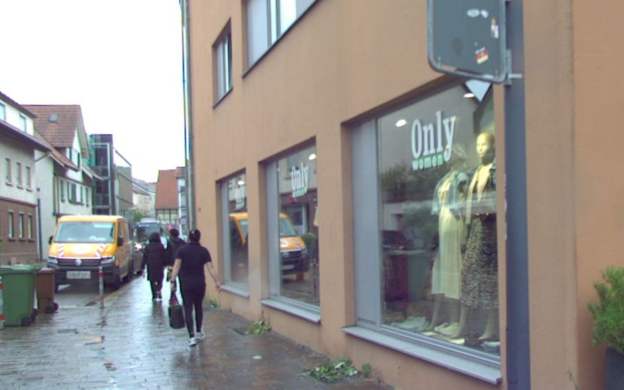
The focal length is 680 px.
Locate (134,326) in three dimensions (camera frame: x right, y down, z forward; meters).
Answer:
(-2.92, 2.11, 11.14)

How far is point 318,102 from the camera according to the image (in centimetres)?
841

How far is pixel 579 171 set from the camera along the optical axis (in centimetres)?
396

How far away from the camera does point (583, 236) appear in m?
3.92

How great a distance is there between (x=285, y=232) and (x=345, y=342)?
10.8 feet

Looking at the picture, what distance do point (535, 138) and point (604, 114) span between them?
1.29 feet

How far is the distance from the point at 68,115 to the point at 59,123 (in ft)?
3.62

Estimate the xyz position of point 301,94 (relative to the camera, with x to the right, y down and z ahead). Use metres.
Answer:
(-0.13, -1.28, 9.10)

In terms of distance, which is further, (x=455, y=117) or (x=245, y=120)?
(x=245, y=120)

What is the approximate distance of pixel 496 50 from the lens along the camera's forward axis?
13.3ft

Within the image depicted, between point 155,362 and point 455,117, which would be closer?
point 455,117

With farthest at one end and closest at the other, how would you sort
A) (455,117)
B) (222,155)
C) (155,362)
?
(155,362), (222,155), (455,117)

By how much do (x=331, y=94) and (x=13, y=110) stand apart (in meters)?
34.6

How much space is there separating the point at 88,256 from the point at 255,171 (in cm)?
1006

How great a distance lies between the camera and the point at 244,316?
11.9 metres

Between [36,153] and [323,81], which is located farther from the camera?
[36,153]

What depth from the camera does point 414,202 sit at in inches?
307

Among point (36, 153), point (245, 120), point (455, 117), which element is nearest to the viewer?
point (455, 117)

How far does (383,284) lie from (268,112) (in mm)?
4537

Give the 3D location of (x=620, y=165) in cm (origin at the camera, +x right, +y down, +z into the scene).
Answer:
(178, -16, 396)

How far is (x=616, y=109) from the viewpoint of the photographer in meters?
3.98

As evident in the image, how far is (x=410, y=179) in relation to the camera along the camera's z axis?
24.5 ft

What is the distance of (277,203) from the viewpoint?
35.2ft
